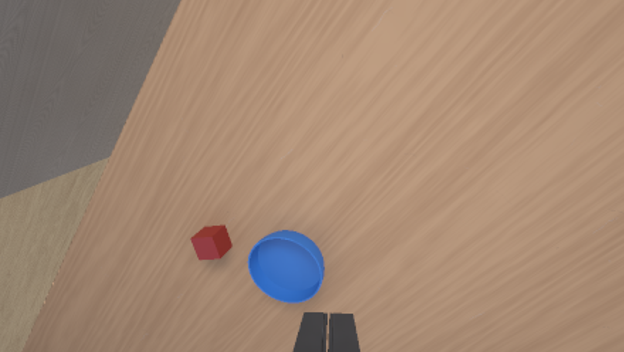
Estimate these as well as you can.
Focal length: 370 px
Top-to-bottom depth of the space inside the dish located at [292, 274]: 14mm
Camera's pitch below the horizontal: 63 degrees
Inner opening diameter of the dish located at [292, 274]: 66mm
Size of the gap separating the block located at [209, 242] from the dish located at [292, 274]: 25mm
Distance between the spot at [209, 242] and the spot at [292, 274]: 81mm
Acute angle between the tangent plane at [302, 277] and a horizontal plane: 0 degrees
